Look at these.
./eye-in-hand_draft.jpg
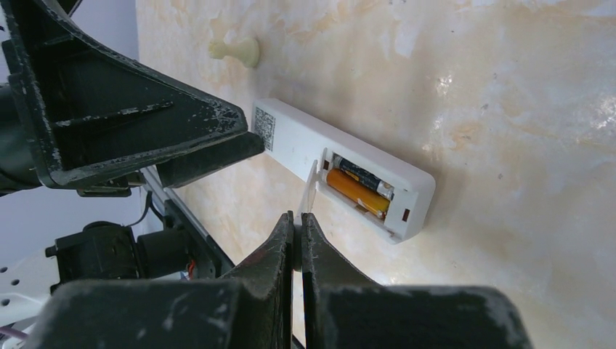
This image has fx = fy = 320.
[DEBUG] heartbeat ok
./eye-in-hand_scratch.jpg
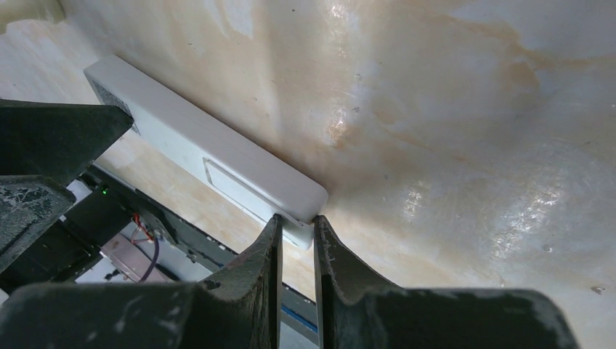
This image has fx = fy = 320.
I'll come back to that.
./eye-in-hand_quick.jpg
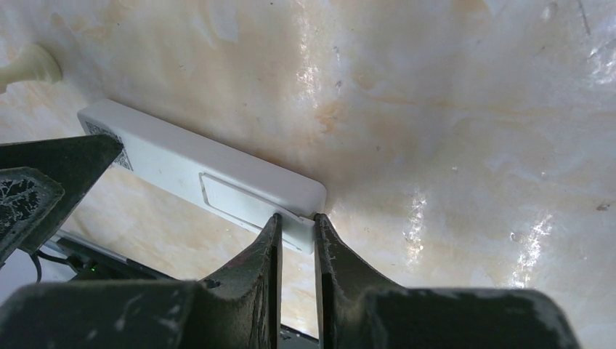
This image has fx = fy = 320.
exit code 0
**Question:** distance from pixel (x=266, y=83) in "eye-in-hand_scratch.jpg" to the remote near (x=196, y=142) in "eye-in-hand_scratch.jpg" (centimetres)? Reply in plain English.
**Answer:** I get 4.8 cm.

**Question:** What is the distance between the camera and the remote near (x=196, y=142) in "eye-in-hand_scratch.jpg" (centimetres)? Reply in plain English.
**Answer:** It's about 14.7 cm away.

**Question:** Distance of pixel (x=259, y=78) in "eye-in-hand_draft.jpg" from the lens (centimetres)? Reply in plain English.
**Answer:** Approximately 26.1 cm.

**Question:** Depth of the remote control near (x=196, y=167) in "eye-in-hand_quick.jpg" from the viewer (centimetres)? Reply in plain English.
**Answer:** About 15.3 cm.

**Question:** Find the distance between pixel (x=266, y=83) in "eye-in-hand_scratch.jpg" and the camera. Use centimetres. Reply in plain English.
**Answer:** The camera is 12.2 cm from pixel (x=266, y=83) in "eye-in-hand_scratch.jpg".

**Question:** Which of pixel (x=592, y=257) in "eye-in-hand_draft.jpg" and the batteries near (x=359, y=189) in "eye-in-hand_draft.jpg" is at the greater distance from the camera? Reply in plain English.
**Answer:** I'd go with the batteries near (x=359, y=189) in "eye-in-hand_draft.jpg".

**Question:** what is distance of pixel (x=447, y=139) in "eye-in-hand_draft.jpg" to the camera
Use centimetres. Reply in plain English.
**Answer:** 14.6 cm, roughly.

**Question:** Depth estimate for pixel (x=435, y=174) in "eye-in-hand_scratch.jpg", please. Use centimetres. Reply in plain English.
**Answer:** 10.6 cm.

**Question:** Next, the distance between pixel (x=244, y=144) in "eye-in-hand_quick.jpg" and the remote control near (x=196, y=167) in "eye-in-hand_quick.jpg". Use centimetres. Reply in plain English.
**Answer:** I get 2.6 cm.

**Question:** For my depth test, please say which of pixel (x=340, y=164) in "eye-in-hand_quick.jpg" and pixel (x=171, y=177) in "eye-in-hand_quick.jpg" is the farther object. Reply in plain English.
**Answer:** Pixel (x=171, y=177) in "eye-in-hand_quick.jpg" is further away.

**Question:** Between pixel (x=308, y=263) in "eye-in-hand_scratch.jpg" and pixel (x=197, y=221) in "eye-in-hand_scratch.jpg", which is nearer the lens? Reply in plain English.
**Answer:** Pretty sure it's pixel (x=308, y=263) in "eye-in-hand_scratch.jpg".

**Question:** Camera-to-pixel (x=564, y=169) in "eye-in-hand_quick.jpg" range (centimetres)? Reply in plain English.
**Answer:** 10.0 cm.

